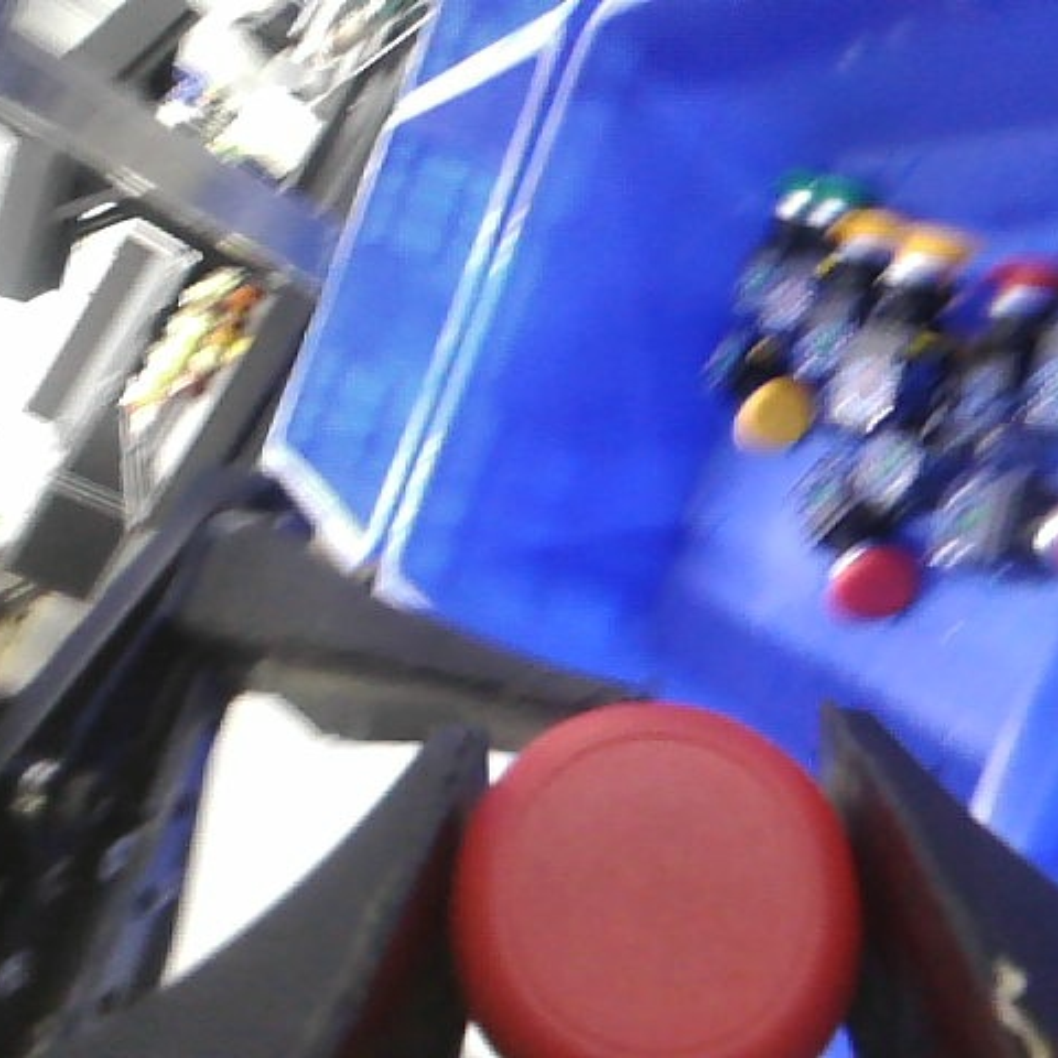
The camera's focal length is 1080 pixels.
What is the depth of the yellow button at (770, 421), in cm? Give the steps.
True span: about 4.3 cm
Endpoints: (744, 448), (803, 388)
Span in the image = sqrt((803 - 744)^2 + (448 - 388)^2) = 84 px
Distance = focal length * true span / span in the image = 1080 * 4.3 / 84 = 55.3 cm
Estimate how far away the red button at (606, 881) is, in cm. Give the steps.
True span: about 3.3 cm
Endpoints: (457, 881), (854, 881)
Span in the image = 854 - 457 = 397 px
Distance = focal length * true span / span in the image = 1080 * 3.3 / 397 = 9.0 cm
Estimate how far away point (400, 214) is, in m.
1.003
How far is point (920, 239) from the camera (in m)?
0.454
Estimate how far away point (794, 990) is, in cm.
8.4
